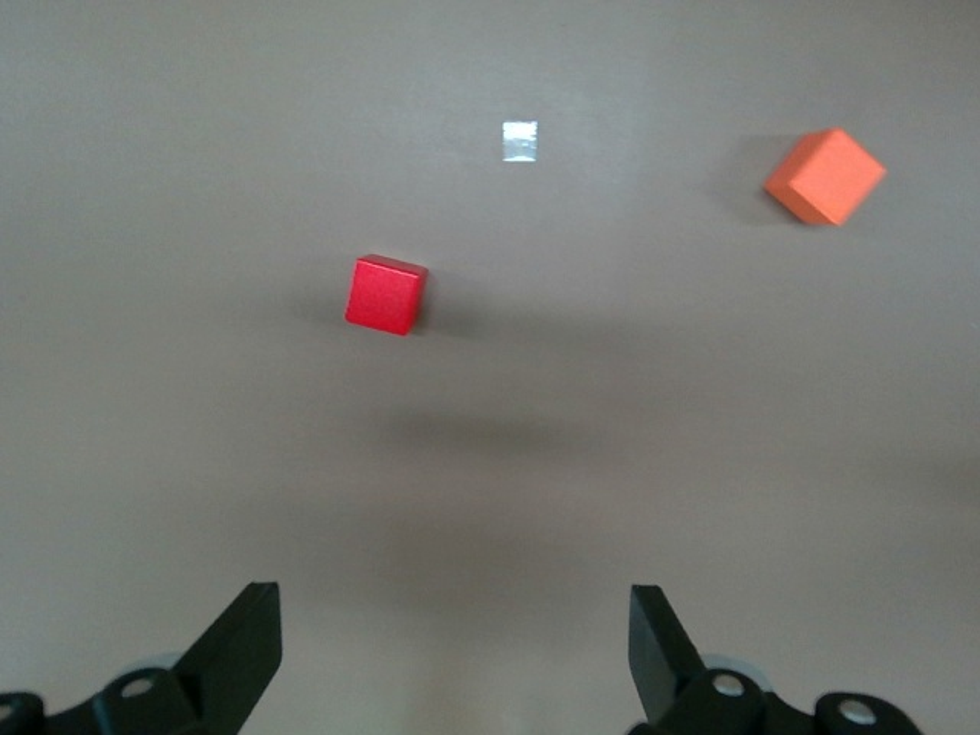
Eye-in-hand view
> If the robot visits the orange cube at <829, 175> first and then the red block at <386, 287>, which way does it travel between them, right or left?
Left.
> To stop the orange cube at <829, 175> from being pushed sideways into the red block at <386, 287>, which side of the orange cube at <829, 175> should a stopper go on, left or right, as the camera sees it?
Left.
